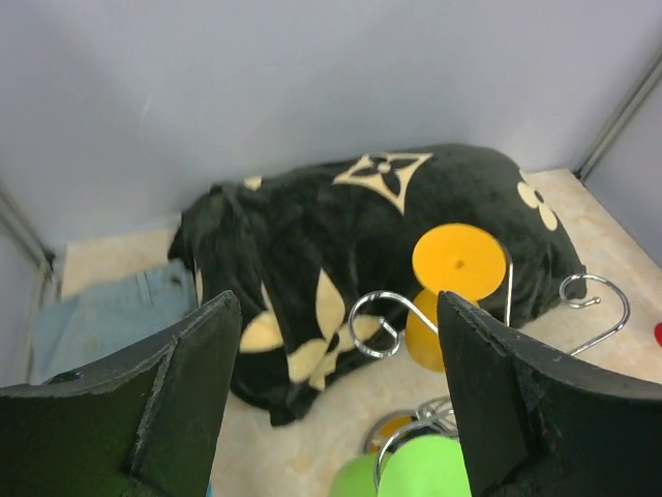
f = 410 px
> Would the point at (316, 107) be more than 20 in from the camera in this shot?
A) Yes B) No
A) Yes
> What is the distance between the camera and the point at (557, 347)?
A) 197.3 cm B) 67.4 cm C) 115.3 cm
B) 67.4 cm
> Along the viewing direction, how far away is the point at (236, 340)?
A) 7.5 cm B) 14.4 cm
B) 14.4 cm
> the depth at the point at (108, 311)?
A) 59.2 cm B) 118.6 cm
A) 59.2 cm
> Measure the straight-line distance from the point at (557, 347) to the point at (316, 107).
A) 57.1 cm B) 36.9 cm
A) 57.1 cm
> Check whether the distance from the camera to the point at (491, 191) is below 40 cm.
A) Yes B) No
B) No
